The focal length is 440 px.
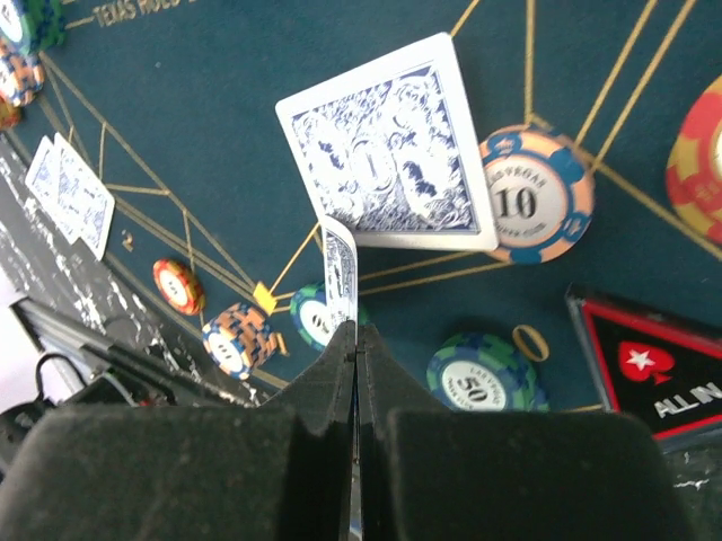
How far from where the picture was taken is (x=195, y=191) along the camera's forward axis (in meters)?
0.24

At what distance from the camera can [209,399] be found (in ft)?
1.37

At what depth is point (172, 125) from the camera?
8.86 inches

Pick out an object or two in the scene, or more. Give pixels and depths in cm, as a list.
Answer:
- teal chip (309, 315): 21.8 cm

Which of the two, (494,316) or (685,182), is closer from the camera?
(685,182)

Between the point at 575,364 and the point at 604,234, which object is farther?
the point at 575,364

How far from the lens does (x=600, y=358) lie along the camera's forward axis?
14.4 centimetres

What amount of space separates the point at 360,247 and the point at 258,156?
63 millimetres

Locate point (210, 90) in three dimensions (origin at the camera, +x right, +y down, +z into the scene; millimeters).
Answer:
(-67, -82, 196)

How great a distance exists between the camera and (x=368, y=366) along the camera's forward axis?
0.10 meters

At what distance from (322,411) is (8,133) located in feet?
1.36

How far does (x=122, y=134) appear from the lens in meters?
0.26

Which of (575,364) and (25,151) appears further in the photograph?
(25,151)

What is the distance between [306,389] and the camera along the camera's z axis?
8.9 centimetres

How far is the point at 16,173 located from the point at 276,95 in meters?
0.36

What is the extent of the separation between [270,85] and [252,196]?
0.189ft

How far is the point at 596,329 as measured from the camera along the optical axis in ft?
0.46

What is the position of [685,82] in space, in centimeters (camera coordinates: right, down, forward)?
(7.6, -4.5, 10.3)
